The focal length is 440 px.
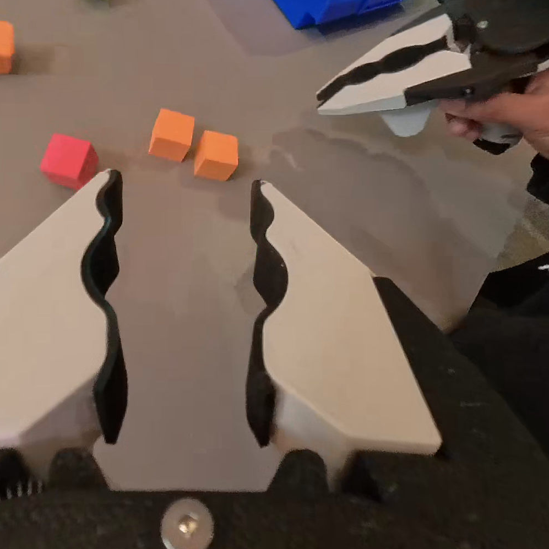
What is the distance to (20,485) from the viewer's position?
6.0cm

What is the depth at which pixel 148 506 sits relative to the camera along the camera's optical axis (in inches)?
2.11

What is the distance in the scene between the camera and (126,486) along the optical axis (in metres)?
0.246

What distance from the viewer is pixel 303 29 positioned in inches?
16.94

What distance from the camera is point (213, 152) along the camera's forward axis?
306 mm

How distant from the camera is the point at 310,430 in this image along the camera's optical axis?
73 mm

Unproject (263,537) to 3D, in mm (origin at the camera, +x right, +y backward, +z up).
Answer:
(-2, -54, -29)

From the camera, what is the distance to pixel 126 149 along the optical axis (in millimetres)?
301

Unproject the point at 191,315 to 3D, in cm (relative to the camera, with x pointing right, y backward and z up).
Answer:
(-5.8, -29.1, -2.5)

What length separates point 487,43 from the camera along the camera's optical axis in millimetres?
295

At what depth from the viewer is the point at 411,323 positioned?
0.089 metres

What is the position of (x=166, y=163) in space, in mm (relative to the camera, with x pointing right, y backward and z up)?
(-83, -314, 84)
